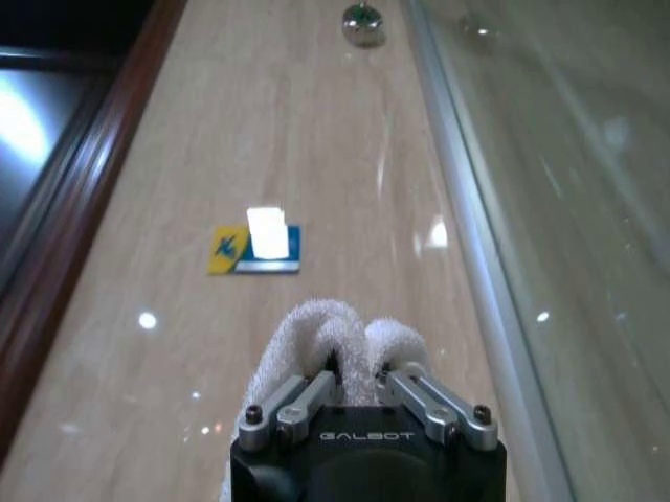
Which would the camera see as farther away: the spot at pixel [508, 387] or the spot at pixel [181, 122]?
spot at pixel [181, 122]

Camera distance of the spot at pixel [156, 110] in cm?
57.3

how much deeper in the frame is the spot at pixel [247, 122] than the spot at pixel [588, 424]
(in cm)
23.6

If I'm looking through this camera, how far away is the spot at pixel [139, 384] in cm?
36.9

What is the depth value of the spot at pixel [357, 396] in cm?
16.9

